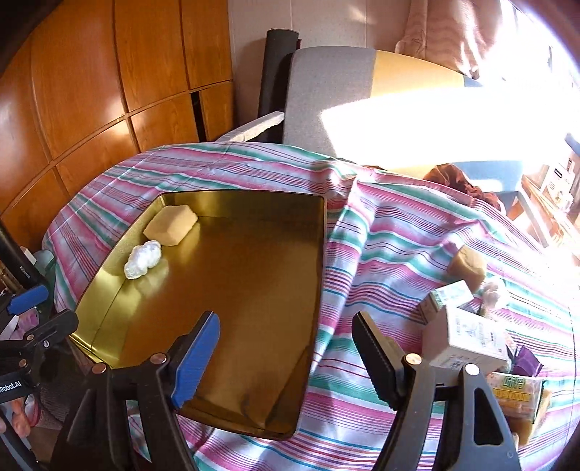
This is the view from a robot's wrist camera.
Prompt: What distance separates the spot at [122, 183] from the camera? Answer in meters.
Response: Estimated at 0.500 meters.

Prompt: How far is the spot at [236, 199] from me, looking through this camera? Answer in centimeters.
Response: The camera is 32.0 centimeters from the spot at [236, 199].

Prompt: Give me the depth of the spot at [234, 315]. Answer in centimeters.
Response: It's about 23.6 centimeters away.

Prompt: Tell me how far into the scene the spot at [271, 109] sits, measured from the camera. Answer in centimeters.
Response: It's about 95.3 centimeters away.

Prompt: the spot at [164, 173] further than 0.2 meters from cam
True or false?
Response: true

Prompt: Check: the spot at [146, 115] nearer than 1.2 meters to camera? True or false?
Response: true

